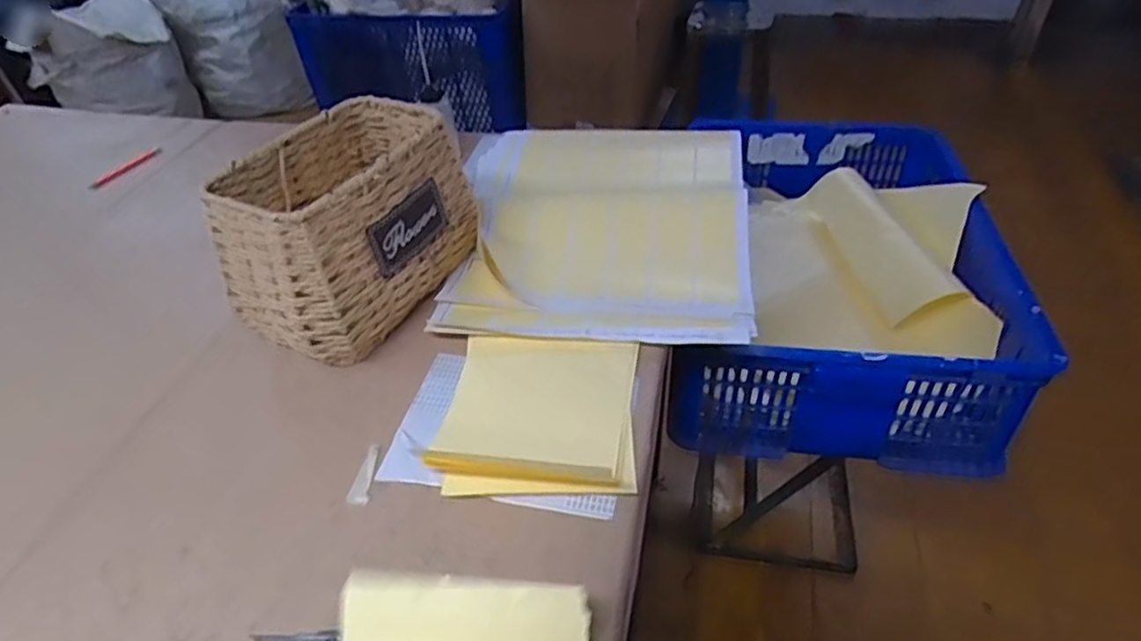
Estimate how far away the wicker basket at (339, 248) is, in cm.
70.0
